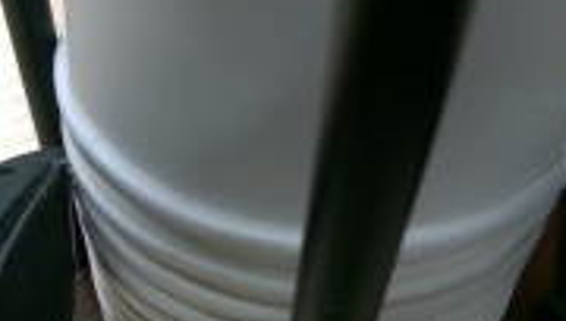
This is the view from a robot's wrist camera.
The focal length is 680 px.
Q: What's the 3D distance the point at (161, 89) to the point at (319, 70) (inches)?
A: 0.6
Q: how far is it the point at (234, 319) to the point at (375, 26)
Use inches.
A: 1.9
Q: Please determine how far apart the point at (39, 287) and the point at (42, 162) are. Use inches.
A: 0.6
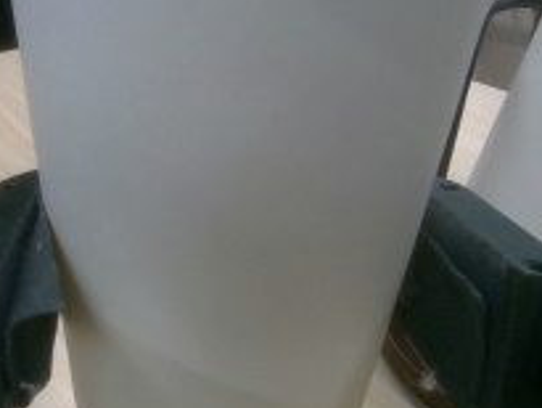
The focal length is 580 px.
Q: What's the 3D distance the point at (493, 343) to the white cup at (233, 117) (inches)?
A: 1.7
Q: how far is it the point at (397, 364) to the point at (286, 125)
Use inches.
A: 7.6
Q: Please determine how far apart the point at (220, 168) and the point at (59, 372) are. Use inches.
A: 7.3
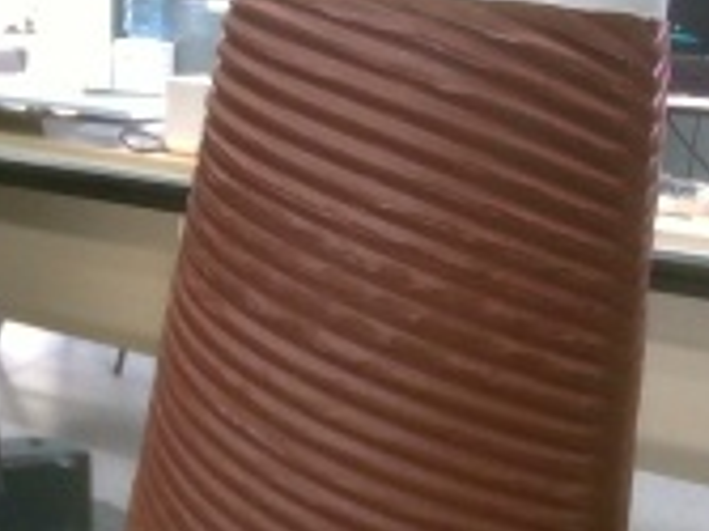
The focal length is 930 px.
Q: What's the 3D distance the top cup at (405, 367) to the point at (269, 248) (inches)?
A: 0.9
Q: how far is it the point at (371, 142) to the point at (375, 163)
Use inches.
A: 0.1
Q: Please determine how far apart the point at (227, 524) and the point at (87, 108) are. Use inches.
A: 69.0
